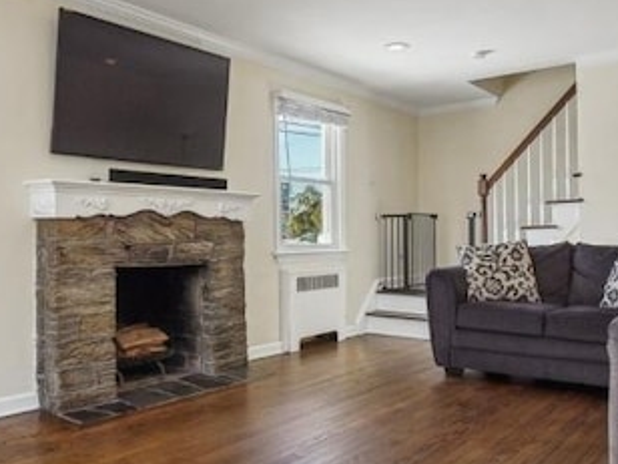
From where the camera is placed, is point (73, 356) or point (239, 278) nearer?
point (73, 356)

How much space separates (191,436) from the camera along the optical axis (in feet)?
10.1

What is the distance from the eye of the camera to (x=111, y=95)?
393 centimetres

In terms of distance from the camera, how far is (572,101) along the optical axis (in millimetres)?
6107

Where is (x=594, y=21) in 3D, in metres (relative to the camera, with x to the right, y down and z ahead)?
(1.92, -1.42, 4.64)

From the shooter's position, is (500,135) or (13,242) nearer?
(13,242)

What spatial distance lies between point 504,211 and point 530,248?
4.43 feet

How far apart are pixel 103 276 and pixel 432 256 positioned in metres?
4.56

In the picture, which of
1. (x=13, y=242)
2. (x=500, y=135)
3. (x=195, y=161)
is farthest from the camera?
(x=500, y=135)

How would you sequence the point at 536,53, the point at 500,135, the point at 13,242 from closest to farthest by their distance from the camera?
1. the point at 13,242
2. the point at 536,53
3. the point at 500,135

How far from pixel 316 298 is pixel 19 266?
2.80 metres

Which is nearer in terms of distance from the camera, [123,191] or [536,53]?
[123,191]

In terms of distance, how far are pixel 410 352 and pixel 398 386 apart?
126 cm

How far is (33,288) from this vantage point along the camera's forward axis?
141 inches

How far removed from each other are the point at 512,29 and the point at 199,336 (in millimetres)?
3066

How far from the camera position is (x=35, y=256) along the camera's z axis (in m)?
3.59

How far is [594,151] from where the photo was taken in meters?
5.48

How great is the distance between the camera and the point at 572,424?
339 centimetres

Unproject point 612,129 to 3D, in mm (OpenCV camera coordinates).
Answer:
(2390, -804, 5403)

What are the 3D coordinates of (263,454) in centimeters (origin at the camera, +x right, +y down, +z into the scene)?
(-20, 99, 285)

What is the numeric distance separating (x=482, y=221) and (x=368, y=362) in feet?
6.90

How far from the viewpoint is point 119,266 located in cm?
381

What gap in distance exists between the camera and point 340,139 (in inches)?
243
